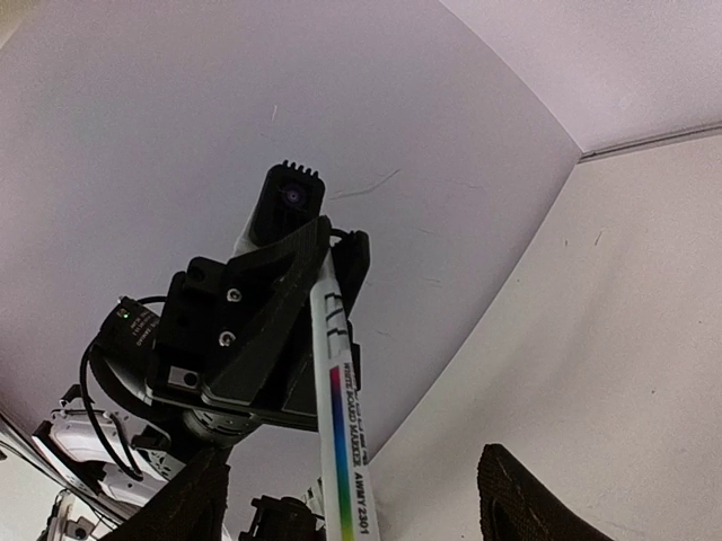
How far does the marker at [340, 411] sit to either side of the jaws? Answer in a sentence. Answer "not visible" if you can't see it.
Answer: Relative to the jaws, the side-to-side position of the marker at [340, 411] is 0.2 inches left.
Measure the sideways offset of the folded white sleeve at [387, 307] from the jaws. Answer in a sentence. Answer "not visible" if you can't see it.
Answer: not visible
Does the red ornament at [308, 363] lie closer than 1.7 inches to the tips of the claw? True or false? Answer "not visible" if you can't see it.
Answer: not visible
